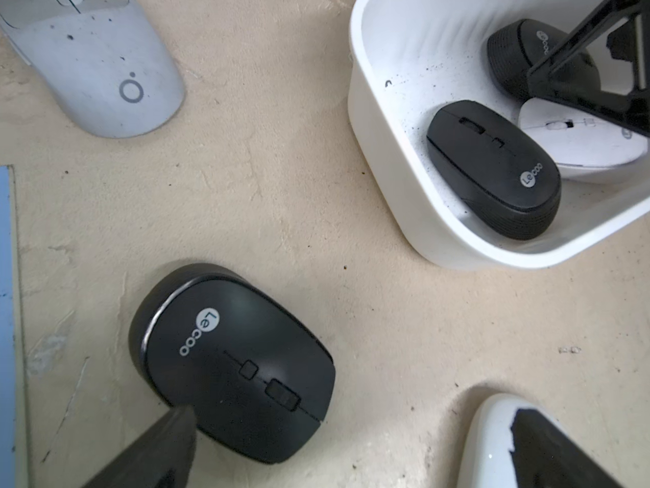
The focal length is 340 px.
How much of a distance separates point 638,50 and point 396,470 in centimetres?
21.2

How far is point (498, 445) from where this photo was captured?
0.162 metres

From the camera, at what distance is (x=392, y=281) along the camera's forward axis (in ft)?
0.645

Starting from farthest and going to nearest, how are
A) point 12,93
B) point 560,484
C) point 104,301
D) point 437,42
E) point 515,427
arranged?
point 437,42 > point 12,93 > point 104,301 > point 515,427 > point 560,484

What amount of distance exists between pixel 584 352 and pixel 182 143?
26.8 centimetres

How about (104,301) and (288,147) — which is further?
(288,147)

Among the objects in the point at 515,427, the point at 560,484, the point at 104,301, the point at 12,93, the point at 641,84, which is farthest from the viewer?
the point at 12,93

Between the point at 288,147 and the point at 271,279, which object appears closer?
the point at 271,279

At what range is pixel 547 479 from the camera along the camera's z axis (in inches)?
3.05

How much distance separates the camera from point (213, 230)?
7.56 inches

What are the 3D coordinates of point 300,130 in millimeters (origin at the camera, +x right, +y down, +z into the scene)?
(-15, -67, 215)

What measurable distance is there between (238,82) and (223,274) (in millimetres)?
122

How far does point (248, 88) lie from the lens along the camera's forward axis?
0.219 m

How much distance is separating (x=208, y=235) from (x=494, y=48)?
0.748 feet

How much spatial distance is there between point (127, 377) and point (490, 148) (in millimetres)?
221

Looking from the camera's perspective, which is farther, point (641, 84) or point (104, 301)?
point (104, 301)

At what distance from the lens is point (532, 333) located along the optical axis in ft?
0.650

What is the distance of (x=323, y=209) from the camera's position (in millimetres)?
203

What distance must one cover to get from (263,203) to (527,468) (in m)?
0.162

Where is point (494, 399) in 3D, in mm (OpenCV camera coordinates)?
(90, 76, 175)

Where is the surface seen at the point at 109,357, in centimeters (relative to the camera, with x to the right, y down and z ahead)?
(-9.8, 4.9, 17.1)

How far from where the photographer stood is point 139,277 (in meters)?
0.182

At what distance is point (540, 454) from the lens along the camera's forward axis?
8.0 cm
